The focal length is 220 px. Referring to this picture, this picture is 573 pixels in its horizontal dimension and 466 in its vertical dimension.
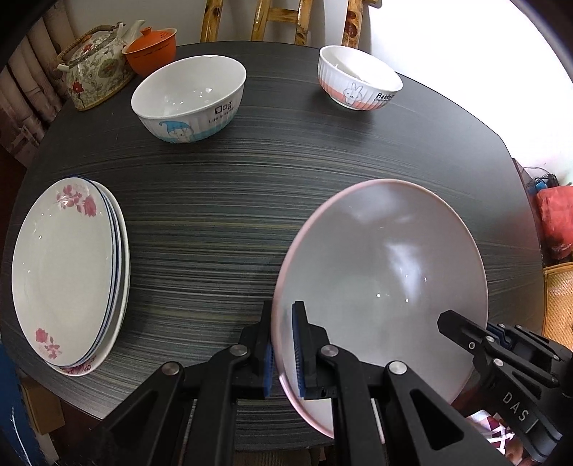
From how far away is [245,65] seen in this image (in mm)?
262

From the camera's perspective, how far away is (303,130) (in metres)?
0.228

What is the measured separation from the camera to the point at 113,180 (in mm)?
178

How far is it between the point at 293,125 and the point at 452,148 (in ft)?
0.930

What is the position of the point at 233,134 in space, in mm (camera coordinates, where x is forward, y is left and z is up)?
(213, 55, 104)

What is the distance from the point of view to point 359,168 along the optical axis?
0.730 feet

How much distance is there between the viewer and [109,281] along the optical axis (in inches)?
4.83

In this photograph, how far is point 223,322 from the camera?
157 mm

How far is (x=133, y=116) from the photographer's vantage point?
0.680ft

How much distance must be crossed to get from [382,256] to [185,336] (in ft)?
0.532

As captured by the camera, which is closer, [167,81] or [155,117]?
[155,117]

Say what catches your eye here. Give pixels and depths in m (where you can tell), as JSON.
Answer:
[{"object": "large pink bowl", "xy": [380, 280], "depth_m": 0.150}, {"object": "floral teapot", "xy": [94, 75]}, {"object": "wooden chair", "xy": [283, 19]}, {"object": "dark striped table", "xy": [250, 199], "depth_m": 0.192}, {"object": "orange lidded pot", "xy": [152, 56]}]

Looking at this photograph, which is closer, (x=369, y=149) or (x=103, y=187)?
(x=103, y=187)

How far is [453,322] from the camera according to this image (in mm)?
113

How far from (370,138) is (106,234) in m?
0.289

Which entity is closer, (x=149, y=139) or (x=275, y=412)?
(x=275, y=412)

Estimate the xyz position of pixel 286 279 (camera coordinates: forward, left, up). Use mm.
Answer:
(94, 0, -20)

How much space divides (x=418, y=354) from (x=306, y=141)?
0.740ft
